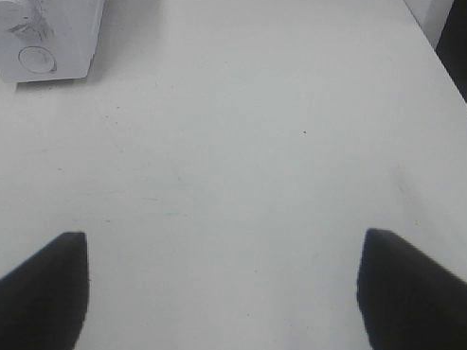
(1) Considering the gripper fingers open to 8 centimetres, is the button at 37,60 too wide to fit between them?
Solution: no
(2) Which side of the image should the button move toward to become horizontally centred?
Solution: right
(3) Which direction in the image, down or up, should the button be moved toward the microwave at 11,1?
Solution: up
